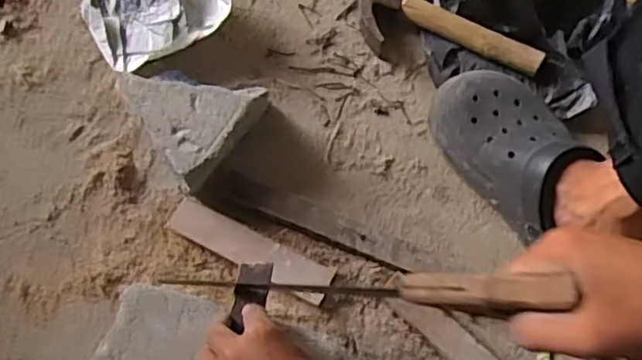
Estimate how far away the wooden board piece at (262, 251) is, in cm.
63.4
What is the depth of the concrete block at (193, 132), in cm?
64.2
